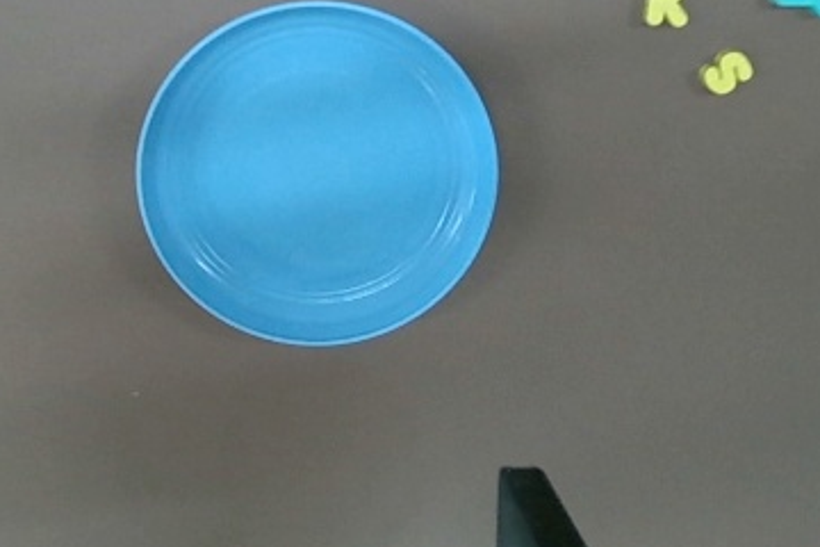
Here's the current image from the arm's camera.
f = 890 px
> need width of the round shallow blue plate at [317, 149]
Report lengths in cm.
19.6cm
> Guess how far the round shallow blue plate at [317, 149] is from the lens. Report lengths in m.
0.497m
